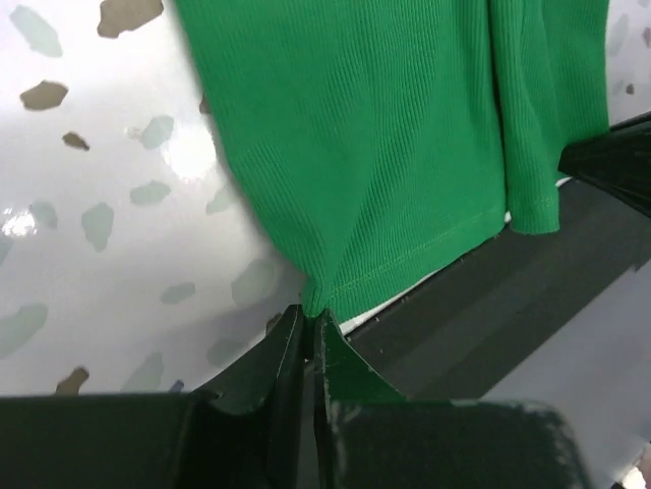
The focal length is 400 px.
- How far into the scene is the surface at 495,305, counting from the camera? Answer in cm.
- 23.4 cm.
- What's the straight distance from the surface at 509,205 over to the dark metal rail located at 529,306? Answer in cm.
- 8.6 cm.
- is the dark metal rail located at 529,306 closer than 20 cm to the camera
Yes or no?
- No.
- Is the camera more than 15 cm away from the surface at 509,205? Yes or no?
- Yes.
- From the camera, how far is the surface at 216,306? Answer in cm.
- 14.5 cm.
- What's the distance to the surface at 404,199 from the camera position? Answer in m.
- 0.166 m.
